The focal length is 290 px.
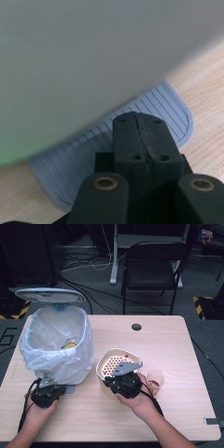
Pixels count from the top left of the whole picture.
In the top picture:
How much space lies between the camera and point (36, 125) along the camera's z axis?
0.415 feet

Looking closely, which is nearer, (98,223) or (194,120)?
(98,223)

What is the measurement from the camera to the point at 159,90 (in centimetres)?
13.7

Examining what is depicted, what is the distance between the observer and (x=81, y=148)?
12.3cm

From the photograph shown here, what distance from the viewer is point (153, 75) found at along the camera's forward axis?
144mm

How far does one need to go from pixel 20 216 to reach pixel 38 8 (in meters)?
0.083

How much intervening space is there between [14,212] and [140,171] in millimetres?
63

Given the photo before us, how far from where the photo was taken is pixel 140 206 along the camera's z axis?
76 millimetres

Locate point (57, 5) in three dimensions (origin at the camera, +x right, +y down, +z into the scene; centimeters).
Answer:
(-2.2, -4.3, 11.9)

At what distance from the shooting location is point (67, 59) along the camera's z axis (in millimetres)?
126

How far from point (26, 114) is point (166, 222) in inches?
3.01

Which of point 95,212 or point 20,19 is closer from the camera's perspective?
point 95,212

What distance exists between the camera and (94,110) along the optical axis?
0.135 meters

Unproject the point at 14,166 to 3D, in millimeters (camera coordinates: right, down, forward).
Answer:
(-41, 23, 122)

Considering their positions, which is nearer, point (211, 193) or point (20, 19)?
point (211, 193)

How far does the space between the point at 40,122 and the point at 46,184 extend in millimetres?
27

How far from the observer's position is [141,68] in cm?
14.0
